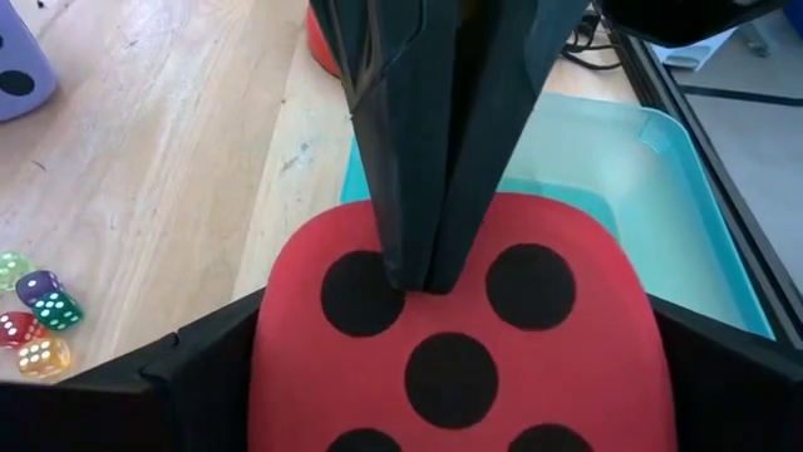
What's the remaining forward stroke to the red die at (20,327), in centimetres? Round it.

The red die at (20,327) is 8 cm ahead.

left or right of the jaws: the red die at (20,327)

My answer: left.

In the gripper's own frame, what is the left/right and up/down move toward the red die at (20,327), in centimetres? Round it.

Move 21 cm to the left and 7 cm down.

